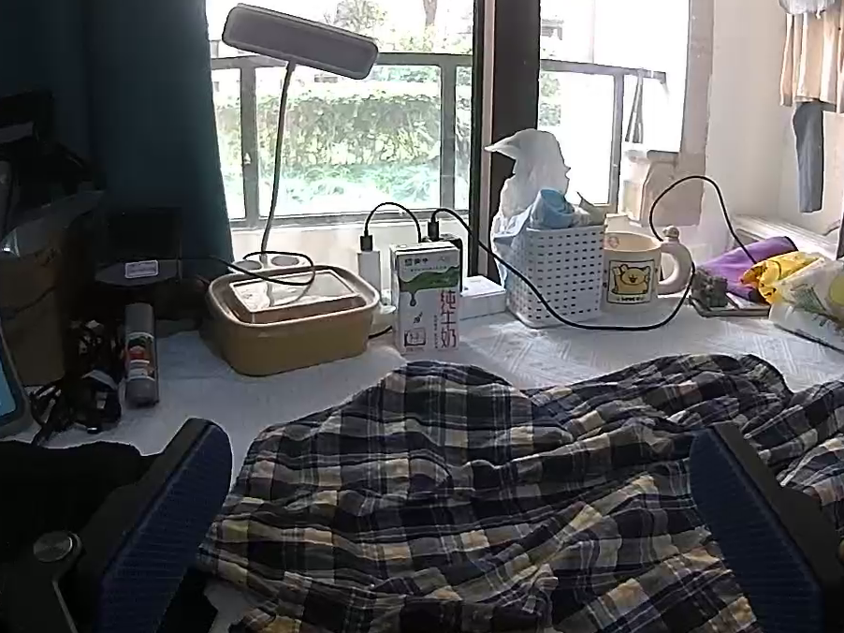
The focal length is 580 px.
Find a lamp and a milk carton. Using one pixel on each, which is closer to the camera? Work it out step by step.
Lamp: pixel (298, 46), depth ≈ 50.1 cm
Milk carton: pixel (427, 299), depth ≈ 56.7 cm
Compare the depths: 50.1 < 56.7
Closer: lamp
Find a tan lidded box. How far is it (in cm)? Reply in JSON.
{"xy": [291, 317], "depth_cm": 52.2}
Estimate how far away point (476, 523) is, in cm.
32.9
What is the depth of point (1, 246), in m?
0.37
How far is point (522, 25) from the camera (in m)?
0.68
